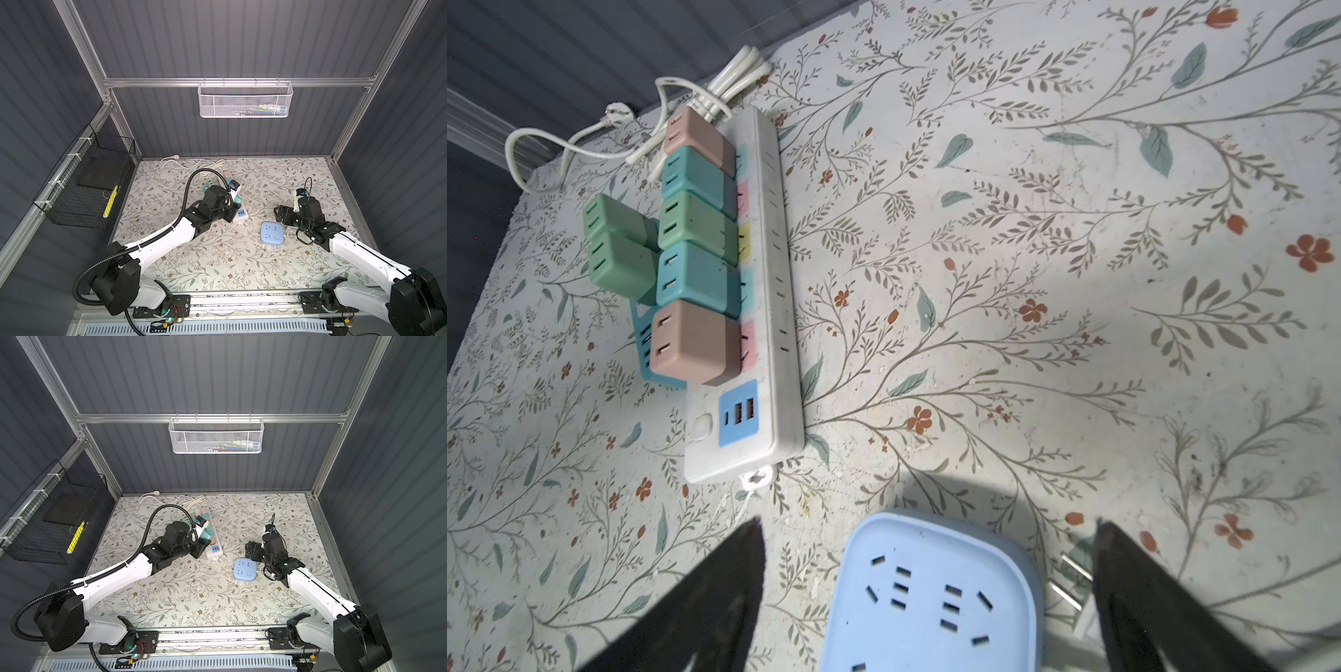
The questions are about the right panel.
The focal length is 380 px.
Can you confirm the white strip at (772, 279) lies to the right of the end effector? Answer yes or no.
No
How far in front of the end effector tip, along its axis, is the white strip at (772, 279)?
The white strip at (772, 279) is 203 millimeters ahead.
